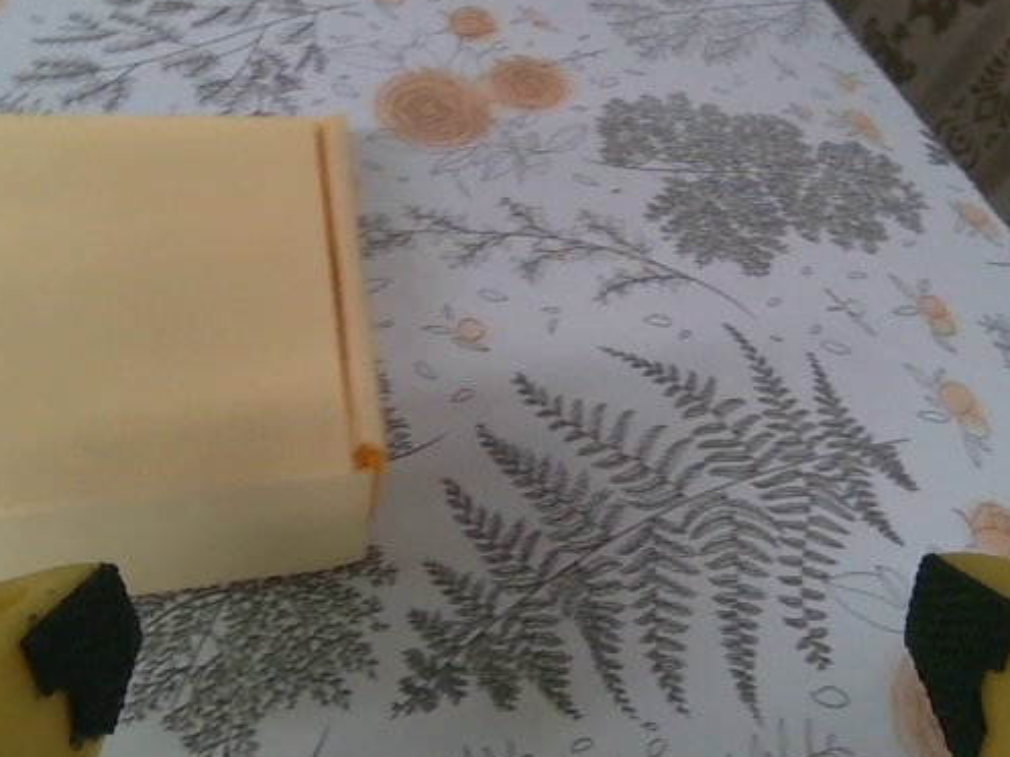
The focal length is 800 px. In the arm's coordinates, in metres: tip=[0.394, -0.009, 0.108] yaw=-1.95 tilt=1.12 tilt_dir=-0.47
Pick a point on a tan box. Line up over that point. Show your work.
Tan box: at (117, 355)
Spot straight below the gripper: (436, 740)
Offset right in the picture ≈ -0.071 m
Offset up in the picture ≈ 0.059 m
Picture right, in the arm's axes = (cos(yaw), sin(yaw)) = (cos(-1.95), sin(-1.95)) = (-0.370, -0.929)
Picture up, in the arm's axes = (-sin(yaw), cos(yaw)) = (0.929, -0.370)
Move = offset right · picture right + offset up · picture up = -0.071 · (-0.370, -0.929) + 0.059 · (0.929, -0.370) = (0.081, 0.044) m
New position = tip + move = (0.394, -0.009) + (0.081, 0.044) = (0.475, 0.035) m
Distance to move = √(0.081² + 0.044²) = 0.092 m
Lined up before moving (within 0.02 m)? 0.092 ≥ 0.02, so no
